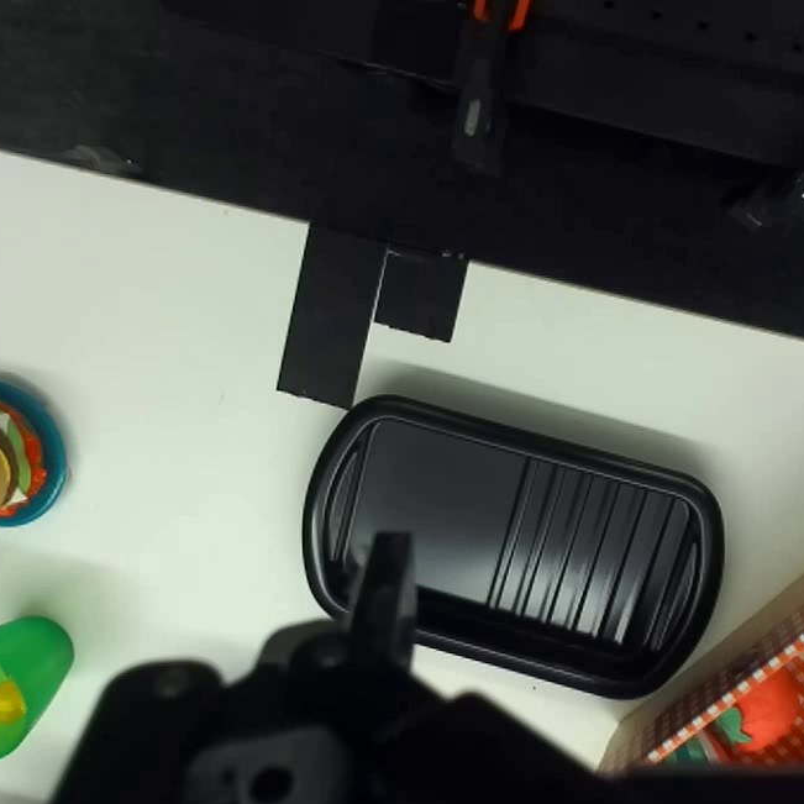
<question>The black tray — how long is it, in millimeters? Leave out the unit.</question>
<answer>260</answer>
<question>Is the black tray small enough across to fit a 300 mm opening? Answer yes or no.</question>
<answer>Yes</answer>
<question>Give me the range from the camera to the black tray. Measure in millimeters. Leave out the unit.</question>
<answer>580</answer>
